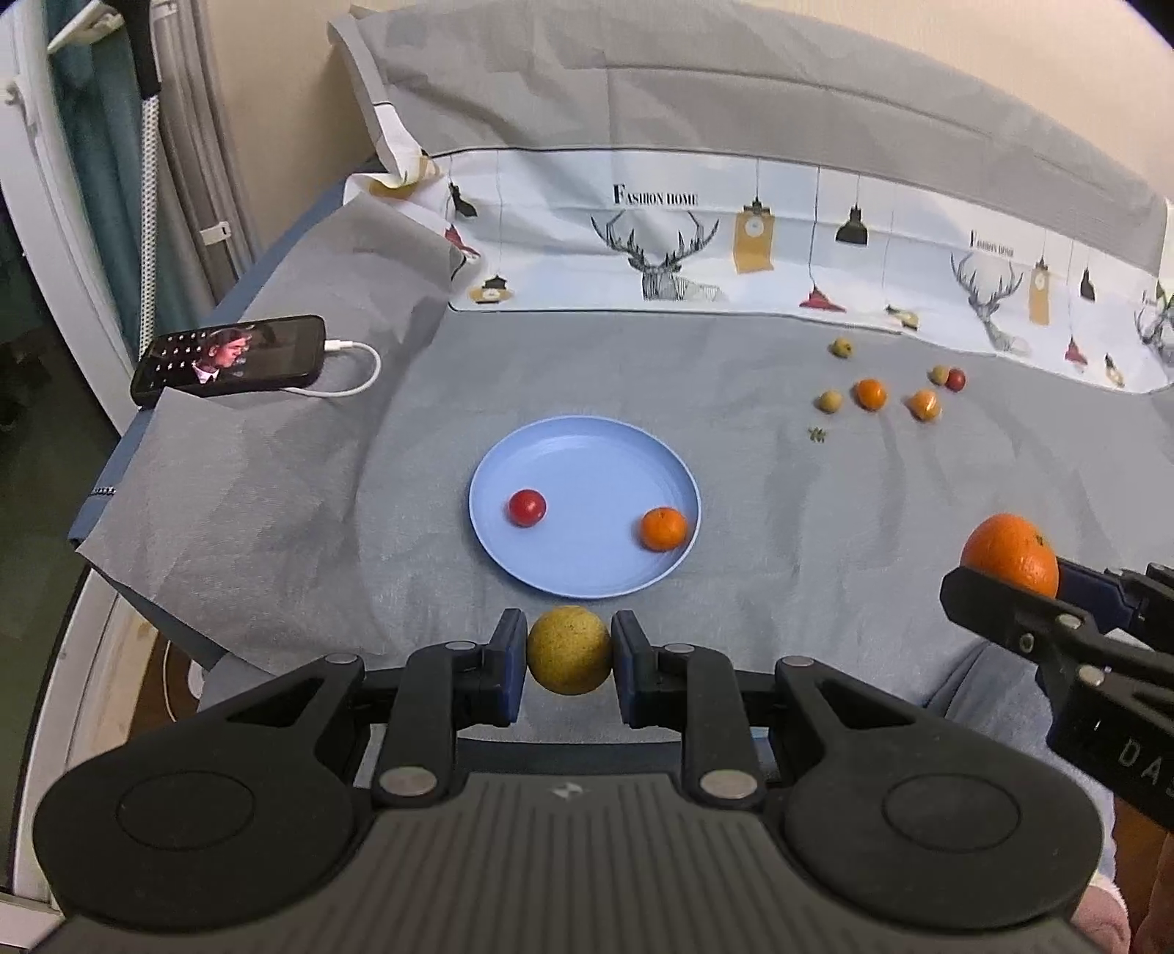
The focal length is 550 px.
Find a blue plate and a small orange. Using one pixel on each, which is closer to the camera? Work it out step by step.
Blue plate: at (588, 463), depth ~ 51.2 cm
Small orange: at (663, 529), depth ~ 44.3 cm
Depths: 44.3 < 51.2
Closer to the camera: small orange
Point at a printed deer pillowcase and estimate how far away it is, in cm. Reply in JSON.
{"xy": [734, 243], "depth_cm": 73.4}
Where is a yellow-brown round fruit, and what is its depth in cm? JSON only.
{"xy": [569, 650], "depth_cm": 12.5}
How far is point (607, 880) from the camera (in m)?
0.045
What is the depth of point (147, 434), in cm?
28.2
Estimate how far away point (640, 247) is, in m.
0.737
